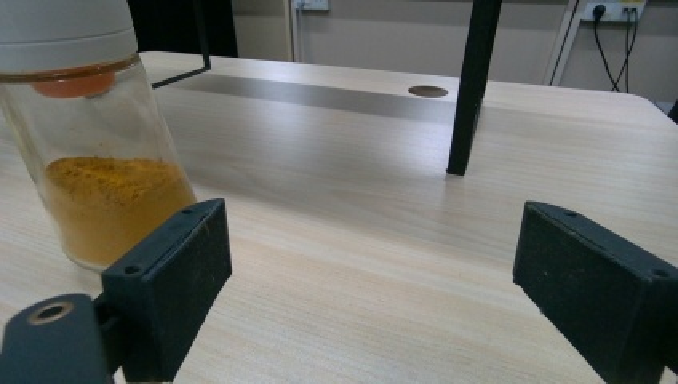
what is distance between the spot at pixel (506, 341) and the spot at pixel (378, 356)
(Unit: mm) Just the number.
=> 60
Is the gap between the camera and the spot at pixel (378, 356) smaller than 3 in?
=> No.
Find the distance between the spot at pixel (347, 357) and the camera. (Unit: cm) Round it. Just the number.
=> 15
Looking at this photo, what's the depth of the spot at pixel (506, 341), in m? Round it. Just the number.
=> 0.16
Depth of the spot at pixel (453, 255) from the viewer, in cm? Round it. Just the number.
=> 21
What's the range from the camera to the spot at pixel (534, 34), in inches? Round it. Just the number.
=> 47
